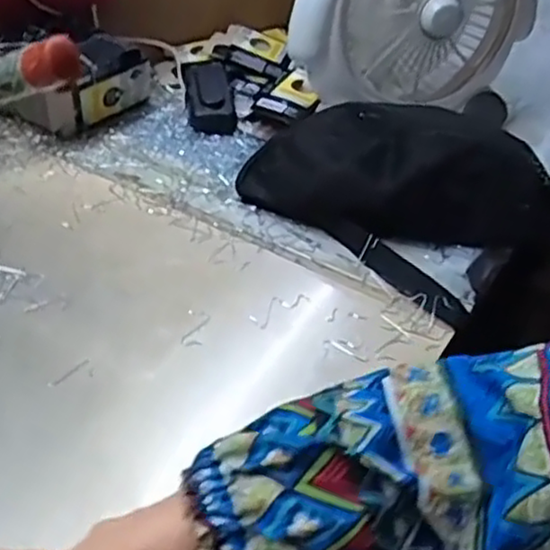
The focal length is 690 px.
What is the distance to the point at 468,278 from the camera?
0.58 m

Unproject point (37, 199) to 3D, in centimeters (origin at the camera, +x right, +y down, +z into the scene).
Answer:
(-21.8, -6.8, 62.8)

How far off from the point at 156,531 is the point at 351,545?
0.10 meters

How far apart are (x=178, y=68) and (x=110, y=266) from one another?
33.3 cm

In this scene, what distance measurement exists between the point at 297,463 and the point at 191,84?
55.1 centimetres

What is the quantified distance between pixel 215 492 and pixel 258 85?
561mm

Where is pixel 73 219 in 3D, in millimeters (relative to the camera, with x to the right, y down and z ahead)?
(-180, -48, 611)

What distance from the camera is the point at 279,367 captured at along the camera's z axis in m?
0.50

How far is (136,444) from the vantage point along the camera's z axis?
17.66 inches

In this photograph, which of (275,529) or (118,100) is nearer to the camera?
(275,529)

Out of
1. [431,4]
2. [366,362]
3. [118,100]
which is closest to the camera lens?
[366,362]

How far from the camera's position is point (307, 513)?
1.054ft

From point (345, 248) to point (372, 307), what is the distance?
73mm

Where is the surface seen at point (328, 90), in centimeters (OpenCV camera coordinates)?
(5.2, -18.2, 69.4)

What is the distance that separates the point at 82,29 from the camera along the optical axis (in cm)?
71.7

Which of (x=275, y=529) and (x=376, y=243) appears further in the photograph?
(x=376, y=243)

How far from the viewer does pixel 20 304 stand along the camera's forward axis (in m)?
0.53

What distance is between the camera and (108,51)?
689 mm

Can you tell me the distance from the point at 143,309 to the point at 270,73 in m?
0.39

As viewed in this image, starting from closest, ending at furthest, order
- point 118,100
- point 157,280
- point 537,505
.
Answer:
point 537,505 < point 157,280 < point 118,100

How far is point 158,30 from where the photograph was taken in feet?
2.69

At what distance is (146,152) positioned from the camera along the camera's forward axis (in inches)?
27.35

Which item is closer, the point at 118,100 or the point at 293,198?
the point at 293,198
